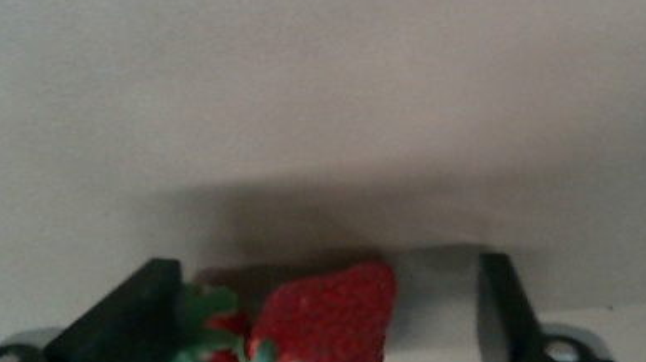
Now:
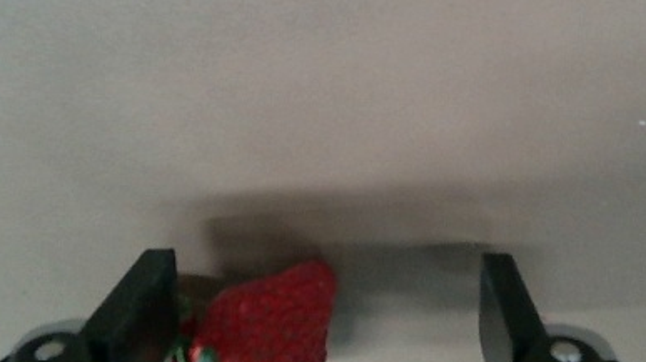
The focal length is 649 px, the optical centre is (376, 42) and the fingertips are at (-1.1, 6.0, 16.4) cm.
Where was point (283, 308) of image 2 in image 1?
[343, 306]
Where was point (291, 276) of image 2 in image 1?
[352, 274]
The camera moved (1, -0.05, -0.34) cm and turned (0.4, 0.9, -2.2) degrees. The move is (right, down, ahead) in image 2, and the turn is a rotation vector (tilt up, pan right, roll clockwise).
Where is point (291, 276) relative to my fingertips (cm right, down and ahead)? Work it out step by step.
In image 1: (352, 274)
Lens distortion: small
With the camera's turn undone = (352, 274) rotated by (-0.4, -0.9, 2.2) degrees = (333, 278)
Disparity in x = 333 - 291 = 42 px
Pixels from centre = 333 - 376 = -43 px
Depth = (focal length * move right - pixels from centre * move ahead) / disparity = (649 * 1 - (-43) * (-0.34)) / 42 = (649 - 14.62) / 42 = 634.38 / 42 = 15.1 cm
Right of the camera = (x - centre x) * depth / focal length = (291 - 376) * 15.1 / 649 = -2.0 cm
Down from the camera = (y - centre y) * depth / focal length = (276 - 42) * 15.1 / 649 = 5.4 cm
Offset = (right, down, depth) - fingertips = (-2.0, 5.4, 15.1) - (-1.1, 6.0, 16.4) = (-0.9, -0.6, -1.3) cm
Between the fingers? yes
